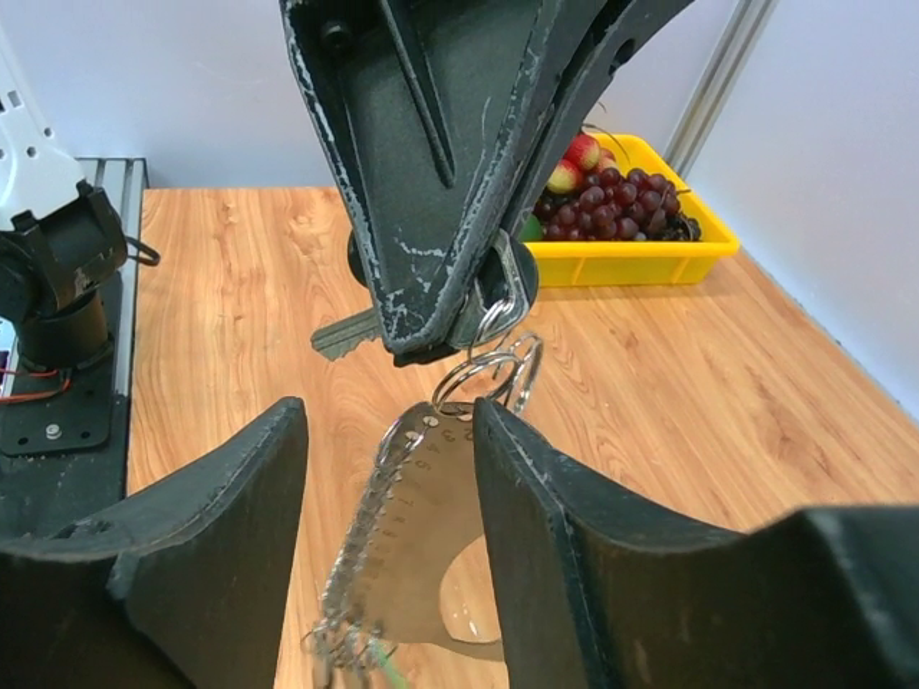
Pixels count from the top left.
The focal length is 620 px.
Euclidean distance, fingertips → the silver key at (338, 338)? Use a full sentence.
The separation between the fingertips and the silver key at (338, 338) measures 0.8in.
